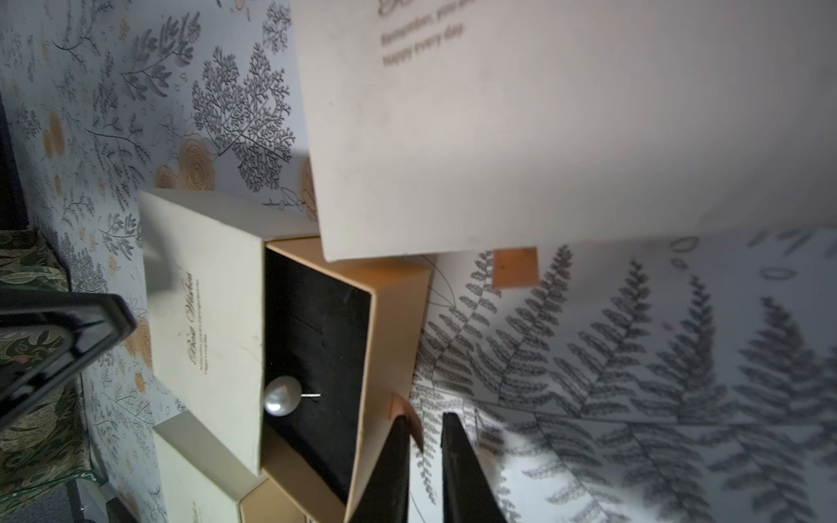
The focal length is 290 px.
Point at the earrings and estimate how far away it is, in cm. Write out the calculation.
Pixel: (282, 402)
Edge pixels: (278, 377), (296, 407)
Size in the image = sqrt((296 - 278)**2 + (407 - 377)**2) = 35 px
Actual size ~ 1.3 cm
Depth = focal length * actual size / size in the image = 290 * 1.3 / 35 = 10.8 cm
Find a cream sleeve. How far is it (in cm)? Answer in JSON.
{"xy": [203, 317], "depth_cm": 12.0}
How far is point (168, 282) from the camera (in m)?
0.132
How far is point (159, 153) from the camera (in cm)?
19.2
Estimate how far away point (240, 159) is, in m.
0.148
